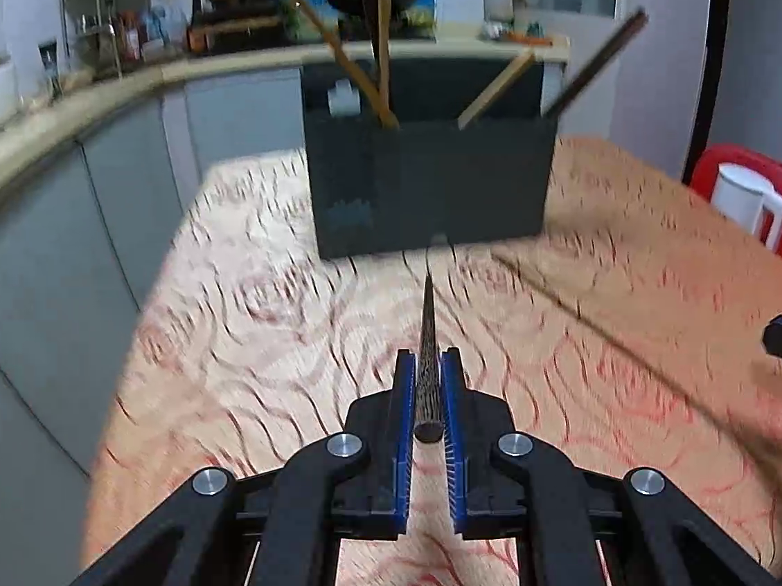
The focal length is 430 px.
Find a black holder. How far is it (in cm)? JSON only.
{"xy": [428, 182], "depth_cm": 34.0}
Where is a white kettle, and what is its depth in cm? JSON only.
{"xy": [743, 195], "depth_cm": 64.6}
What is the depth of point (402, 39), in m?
1.17
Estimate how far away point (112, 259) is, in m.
0.74
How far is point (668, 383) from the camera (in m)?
0.24
